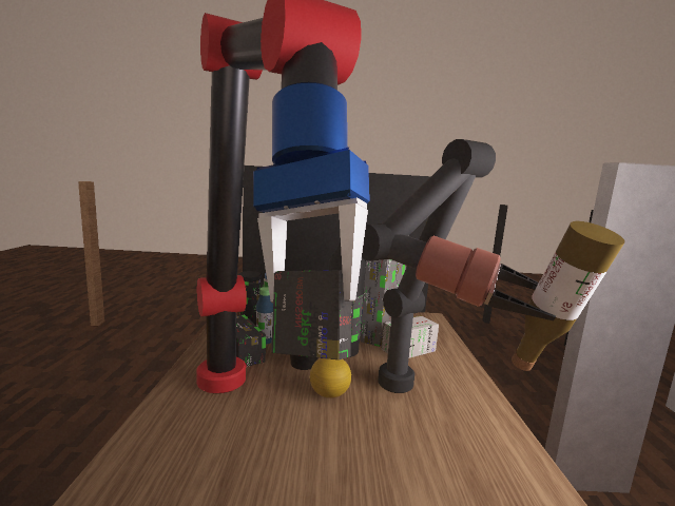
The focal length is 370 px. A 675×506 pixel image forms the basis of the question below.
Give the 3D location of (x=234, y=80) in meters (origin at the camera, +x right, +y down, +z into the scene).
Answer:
(-0.155, -0.259, 0.550)

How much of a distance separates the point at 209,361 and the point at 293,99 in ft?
1.894

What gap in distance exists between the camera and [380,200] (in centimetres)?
139.6

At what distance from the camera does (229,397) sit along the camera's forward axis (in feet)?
2.333

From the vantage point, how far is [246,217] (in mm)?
1409

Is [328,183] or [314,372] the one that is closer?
[328,183]

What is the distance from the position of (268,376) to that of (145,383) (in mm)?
1808

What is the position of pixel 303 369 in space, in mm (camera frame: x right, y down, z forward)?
(-77, 263, 827)

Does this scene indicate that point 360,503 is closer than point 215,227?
Yes

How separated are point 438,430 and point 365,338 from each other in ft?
1.153

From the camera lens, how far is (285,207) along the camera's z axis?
1.135 ft

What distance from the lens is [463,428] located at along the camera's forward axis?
2.177 ft

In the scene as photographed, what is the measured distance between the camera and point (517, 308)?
48.7cm

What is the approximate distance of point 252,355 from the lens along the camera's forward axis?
82.9 cm

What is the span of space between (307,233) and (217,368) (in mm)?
768

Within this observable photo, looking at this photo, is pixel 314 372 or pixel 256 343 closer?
pixel 314 372

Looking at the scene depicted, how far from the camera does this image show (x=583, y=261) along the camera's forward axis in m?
0.440

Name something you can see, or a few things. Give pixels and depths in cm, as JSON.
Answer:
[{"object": "box", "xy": [311, 314], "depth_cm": 32.7}, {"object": "bottle", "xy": [566, 286], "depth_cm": 46.0}]
